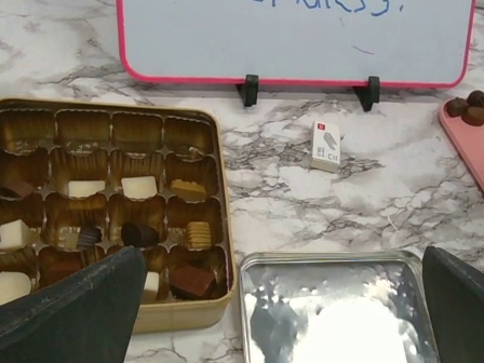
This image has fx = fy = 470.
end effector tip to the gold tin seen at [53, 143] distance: 29 cm.
